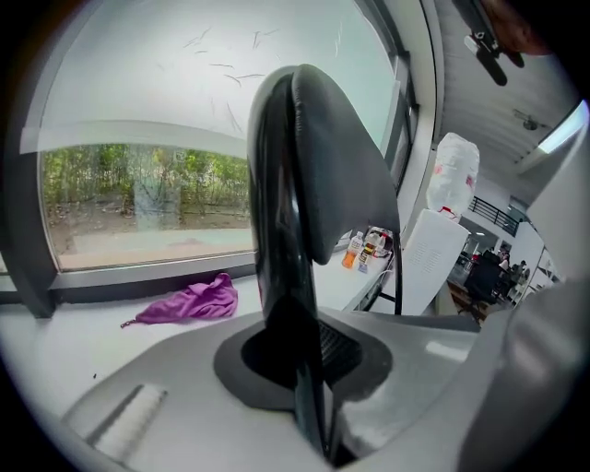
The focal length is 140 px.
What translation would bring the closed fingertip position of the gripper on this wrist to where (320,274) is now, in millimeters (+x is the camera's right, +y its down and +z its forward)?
(100, 110, 493)

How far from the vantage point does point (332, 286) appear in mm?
539

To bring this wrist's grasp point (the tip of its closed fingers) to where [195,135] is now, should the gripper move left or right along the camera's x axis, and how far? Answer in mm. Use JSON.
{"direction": "left", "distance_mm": 239}

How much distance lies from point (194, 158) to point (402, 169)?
6.939 ft

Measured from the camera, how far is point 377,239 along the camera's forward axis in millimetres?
818

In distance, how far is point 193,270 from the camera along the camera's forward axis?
1.032 feet

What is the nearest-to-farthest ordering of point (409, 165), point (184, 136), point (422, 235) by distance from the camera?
point (184, 136), point (422, 235), point (409, 165)

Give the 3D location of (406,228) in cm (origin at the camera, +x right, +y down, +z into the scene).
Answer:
(136.8, -11.8, 146.7)

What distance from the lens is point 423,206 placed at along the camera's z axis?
1.320 m

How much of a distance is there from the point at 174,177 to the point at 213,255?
0.252 metres

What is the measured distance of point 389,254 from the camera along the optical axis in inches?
43.61

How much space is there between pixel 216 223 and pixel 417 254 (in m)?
0.898

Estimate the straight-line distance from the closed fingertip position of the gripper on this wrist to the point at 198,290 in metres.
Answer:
0.308

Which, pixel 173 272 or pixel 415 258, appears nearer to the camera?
pixel 173 272

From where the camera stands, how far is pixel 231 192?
1.249 feet

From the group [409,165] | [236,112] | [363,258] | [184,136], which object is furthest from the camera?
[409,165]

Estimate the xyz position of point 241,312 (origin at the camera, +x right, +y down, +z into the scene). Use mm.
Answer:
(-139, 189, 315)

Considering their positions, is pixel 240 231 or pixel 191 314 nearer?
pixel 191 314

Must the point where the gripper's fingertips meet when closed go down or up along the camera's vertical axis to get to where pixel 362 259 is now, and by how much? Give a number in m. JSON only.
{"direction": "down", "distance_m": 0.089}

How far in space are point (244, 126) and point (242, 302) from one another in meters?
0.474

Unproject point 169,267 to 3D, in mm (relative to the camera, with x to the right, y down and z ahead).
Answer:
(-332, 79, 286)

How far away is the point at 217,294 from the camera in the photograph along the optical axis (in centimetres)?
31.8

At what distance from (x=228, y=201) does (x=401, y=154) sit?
199.7cm

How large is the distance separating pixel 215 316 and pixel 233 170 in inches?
15.05

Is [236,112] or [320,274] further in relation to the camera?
[320,274]

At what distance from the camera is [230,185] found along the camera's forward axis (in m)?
0.367

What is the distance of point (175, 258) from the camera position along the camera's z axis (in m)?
0.326
